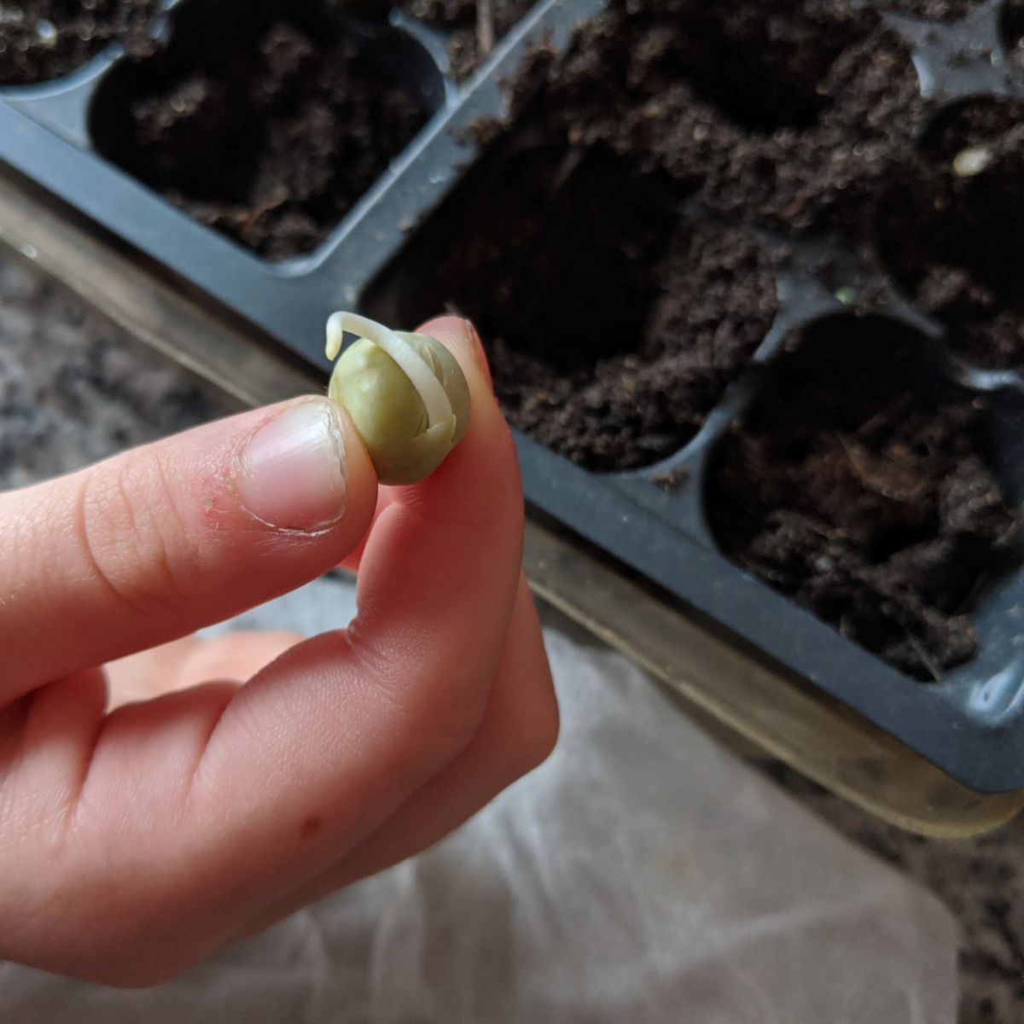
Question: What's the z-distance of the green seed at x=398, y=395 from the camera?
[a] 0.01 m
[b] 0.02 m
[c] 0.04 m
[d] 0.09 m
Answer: d

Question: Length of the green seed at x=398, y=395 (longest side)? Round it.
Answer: 0.01 m

